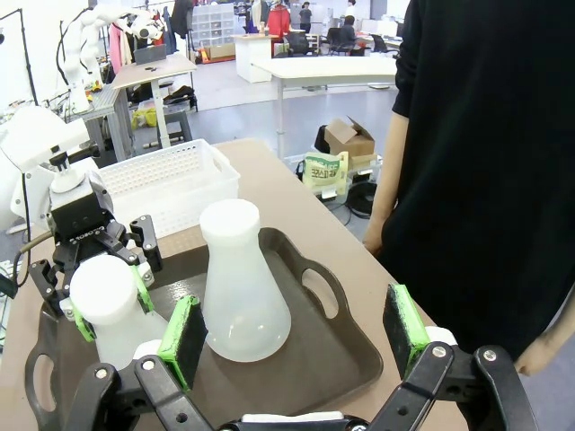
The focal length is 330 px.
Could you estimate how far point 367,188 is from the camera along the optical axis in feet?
7.022

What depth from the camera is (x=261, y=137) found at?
3132 mm

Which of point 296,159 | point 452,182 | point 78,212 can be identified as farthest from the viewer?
point 296,159

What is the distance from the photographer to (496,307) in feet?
1.186

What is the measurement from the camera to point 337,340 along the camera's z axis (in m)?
0.362

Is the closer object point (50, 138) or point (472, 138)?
point (50, 138)

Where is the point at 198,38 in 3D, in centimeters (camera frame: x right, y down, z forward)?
(-179.6, -371.6, 559.6)

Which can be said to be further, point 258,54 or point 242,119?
point 258,54

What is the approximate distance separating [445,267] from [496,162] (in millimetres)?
171

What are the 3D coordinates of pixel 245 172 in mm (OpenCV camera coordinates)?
(-92, -112, 698)

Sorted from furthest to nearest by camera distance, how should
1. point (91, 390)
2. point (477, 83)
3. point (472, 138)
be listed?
point (472, 138) > point (477, 83) > point (91, 390)

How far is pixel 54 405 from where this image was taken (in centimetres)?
27.0

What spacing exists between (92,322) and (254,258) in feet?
0.474

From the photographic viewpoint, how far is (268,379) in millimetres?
325

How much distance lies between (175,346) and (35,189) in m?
0.308

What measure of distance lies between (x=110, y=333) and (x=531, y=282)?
43.9 cm

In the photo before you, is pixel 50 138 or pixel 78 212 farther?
pixel 78 212

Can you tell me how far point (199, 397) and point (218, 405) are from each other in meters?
0.023

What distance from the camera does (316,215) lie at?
0.567 metres

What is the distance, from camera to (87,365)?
32.5cm

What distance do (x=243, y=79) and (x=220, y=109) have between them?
1766mm

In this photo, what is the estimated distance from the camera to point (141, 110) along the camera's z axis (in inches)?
138.19

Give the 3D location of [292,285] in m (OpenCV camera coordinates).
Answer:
(0.006, 0.082, 0.435)
